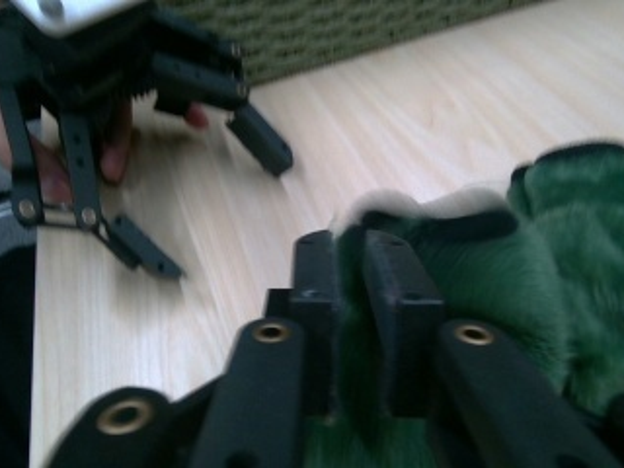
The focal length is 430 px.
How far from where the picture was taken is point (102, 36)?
17.9cm

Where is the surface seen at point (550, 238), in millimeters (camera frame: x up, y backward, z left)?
(-2, -169, -95)

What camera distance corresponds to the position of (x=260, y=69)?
286 millimetres

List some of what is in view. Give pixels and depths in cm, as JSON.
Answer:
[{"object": "basket wall", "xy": [361, 30], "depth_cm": 29.2}]

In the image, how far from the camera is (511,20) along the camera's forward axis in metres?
0.316

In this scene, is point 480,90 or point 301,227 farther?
point 480,90

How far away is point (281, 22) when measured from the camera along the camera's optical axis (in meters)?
0.268

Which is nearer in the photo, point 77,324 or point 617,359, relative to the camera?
point 617,359

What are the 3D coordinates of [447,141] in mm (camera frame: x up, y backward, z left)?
(54, -248, -79)

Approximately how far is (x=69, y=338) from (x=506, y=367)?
0.657 ft

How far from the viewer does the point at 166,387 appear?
17.9cm

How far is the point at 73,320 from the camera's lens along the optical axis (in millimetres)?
202

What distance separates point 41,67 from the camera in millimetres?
172

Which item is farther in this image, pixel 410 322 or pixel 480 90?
pixel 480 90

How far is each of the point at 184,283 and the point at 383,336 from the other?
15.2 cm

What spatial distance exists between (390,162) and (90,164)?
0.153 metres

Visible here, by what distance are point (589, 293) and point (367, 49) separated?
0.226 m

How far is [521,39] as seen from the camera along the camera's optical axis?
0.300 meters
